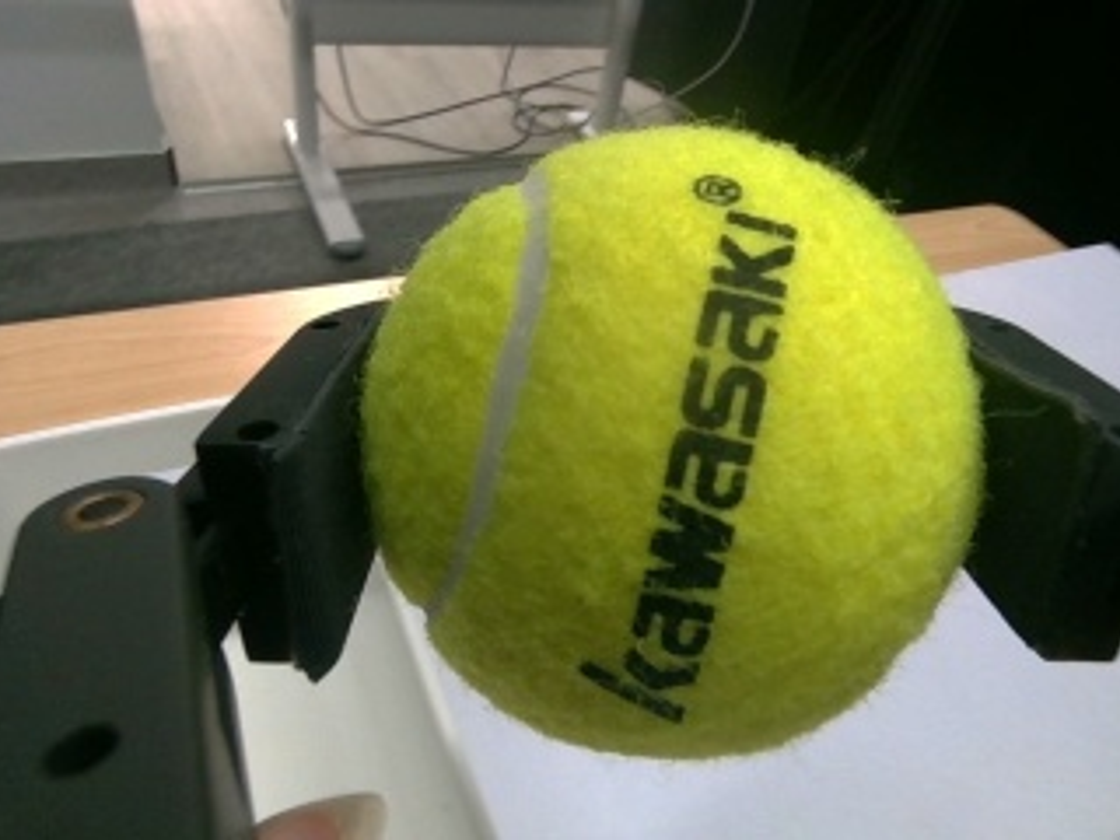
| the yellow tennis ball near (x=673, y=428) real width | 7 cm |
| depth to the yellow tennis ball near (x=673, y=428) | 7 cm |
